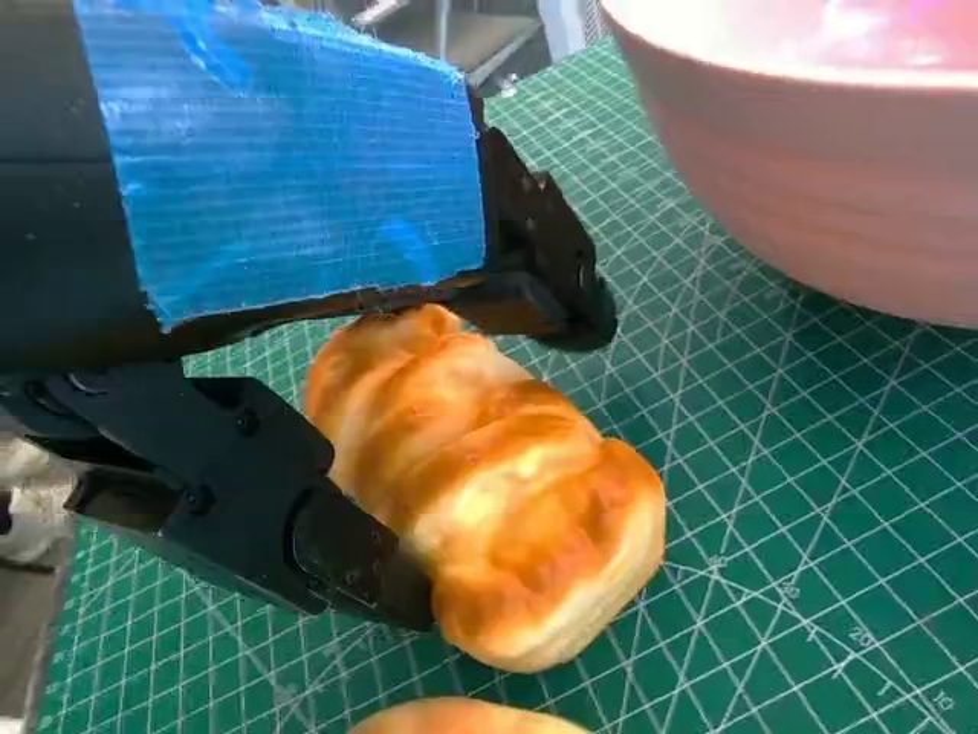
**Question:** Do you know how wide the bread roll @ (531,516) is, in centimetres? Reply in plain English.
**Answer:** A gripper closing on the bread roll @ (531,516) needs an opening of about 5.1 cm.

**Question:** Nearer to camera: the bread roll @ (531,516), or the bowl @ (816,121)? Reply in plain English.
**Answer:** When the bread roll @ (531,516) and the bowl @ (816,121) are compared by distance to the camera, the closer is the bowl.

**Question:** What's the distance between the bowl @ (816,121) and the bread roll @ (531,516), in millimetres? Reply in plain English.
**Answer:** A straight line from the bowl @ (816,121) to the bread roll @ (531,516) would be 89 mm long.

